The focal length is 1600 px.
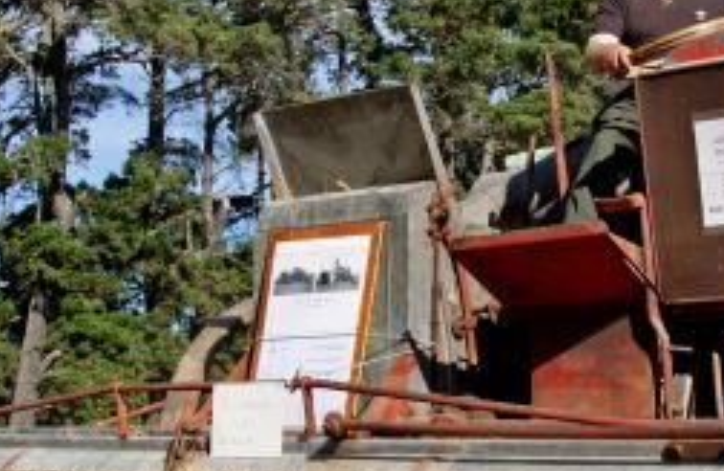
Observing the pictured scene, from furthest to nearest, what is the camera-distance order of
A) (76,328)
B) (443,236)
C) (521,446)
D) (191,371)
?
(76,328) → (191,371) → (443,236) → (521,446)

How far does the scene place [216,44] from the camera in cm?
3133

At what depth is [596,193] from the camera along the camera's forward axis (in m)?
6.28

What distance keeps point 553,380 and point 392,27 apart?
28.3 m

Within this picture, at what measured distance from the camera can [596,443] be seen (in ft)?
17.1

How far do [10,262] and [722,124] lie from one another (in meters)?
25.5

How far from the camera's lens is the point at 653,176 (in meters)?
5.94

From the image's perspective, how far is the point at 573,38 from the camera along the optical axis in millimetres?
34431

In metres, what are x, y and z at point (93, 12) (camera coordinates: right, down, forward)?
(-5.31, -4.43, 32.64)

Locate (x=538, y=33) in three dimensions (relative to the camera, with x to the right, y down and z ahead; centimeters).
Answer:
(366, -420, 3301)

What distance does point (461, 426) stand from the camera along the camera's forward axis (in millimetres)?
5618

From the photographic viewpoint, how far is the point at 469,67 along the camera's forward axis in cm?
3221

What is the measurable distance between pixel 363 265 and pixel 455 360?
24.2 inches

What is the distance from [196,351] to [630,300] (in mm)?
2772

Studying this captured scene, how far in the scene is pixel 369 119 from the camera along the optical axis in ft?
24.6

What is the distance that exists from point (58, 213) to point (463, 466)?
2743 cm

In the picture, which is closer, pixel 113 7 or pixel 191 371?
pixel 191 371

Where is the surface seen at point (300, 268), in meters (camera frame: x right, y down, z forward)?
(-0.28, 0.15, 7.39)

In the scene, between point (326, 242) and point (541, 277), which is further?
point (326, 242)

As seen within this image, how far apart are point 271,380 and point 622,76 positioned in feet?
6.31

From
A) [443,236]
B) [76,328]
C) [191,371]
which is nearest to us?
[443,236]

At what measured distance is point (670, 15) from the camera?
22.0 feet

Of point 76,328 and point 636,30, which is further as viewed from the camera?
point 76,328
